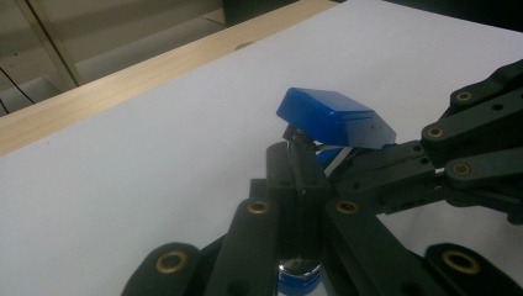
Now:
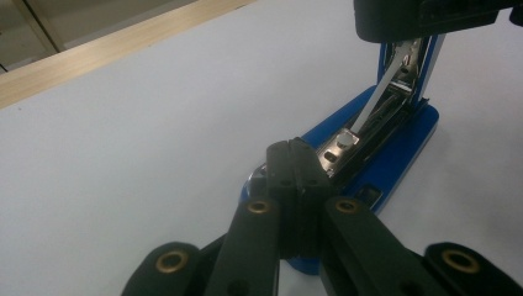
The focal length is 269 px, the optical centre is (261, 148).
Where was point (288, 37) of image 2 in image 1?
[284, 78]
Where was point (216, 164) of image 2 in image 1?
[218, 198]
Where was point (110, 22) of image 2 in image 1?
[119, 44]
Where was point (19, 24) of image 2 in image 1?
[34, 45]
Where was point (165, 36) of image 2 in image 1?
[175, 72]
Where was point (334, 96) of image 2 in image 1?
hidden
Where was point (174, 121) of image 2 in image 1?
[182, 157]
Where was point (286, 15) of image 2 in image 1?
[284, 56]
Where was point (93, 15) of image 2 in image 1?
[103, 37]
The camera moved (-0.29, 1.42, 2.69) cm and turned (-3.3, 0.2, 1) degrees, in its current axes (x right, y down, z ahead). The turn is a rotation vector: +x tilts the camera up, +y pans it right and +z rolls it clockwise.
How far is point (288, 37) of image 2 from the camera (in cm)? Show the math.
In image 1: (284, 78)
Lens distortion: small
With the camera's turn undone = (284, 78) rotated by (3.3, -0.2, -1) degrees = (282, 61)
Shift in y = 61 - 37 = 24 px
Pixels from centre = 61 - 148 = -87 px
Depth = (focal length * move down - pixels from centre * move ahead) / shift = (269 * 1.42 - (-87) * 2.69) / 24 = (381.98 - (-234.03)) / 24 = 616.01 / 24 = 25.7 cm
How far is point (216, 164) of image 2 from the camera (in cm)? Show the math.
In image 1: (218, 198)
Lens distortion: small
With the camera's turn undone = (218, 198) rotated by (3.3, -0.2, -1) degrees = (218, 183)
Shift in y = 183 - 164 = 19 px
Pixels from centre = 183 - 148 = 35 px
Depth = (focal length * move down - pixels from centre * move ahead) / shift = (269 * 1.42 - 35 * 2.69) / 19 = (381.98 - 94.15) / 19 = 287.83 / 19 = 15.1 cm
